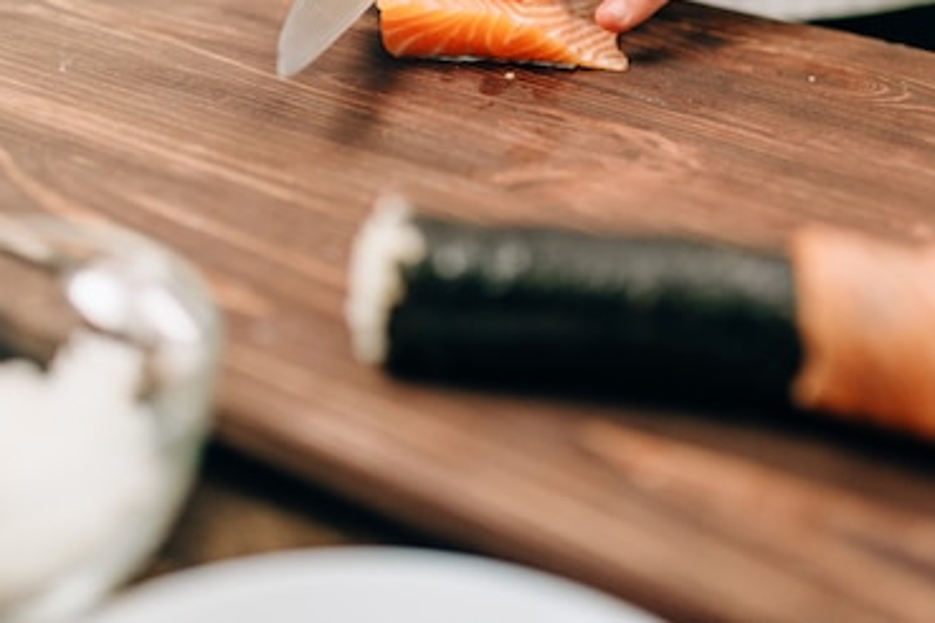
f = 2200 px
From the look of it, the salmon slice near (492, 24) is 757 millimetres from the camera.
